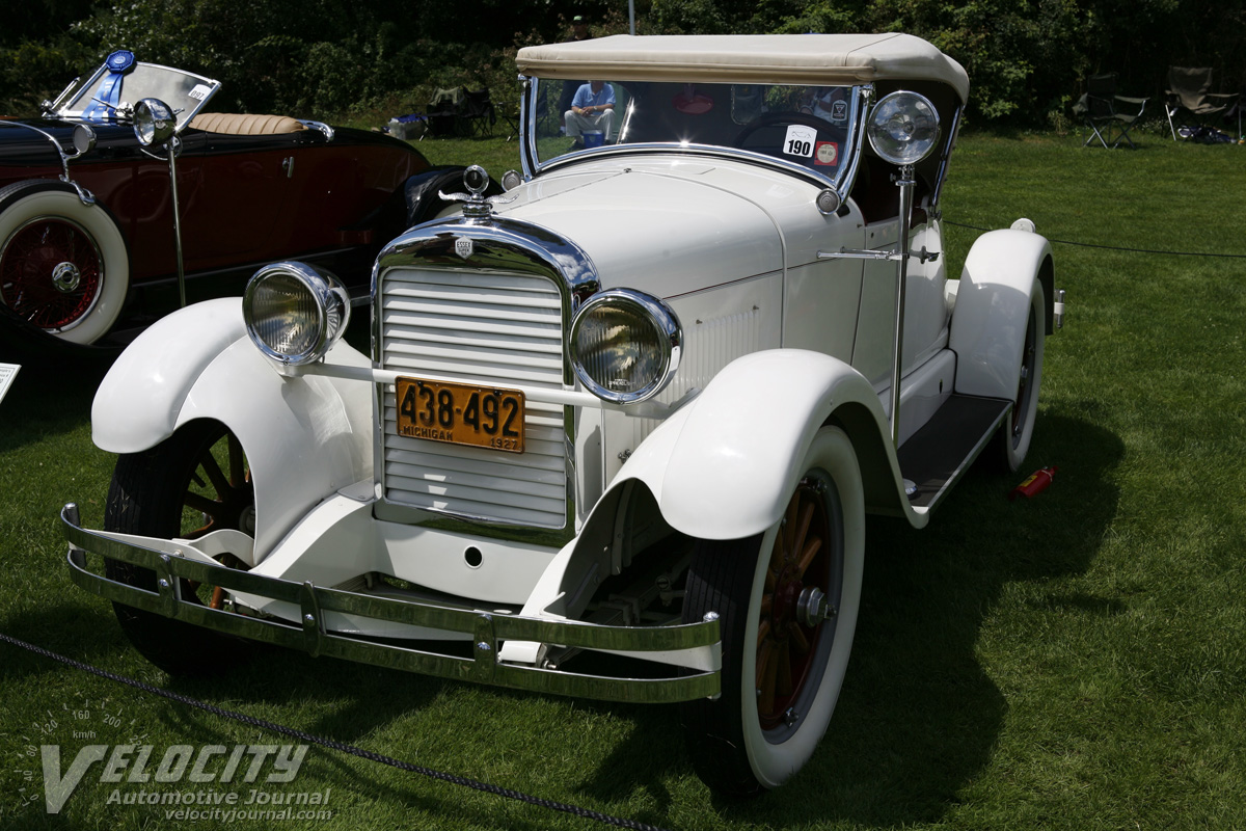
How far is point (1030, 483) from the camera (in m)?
4.535
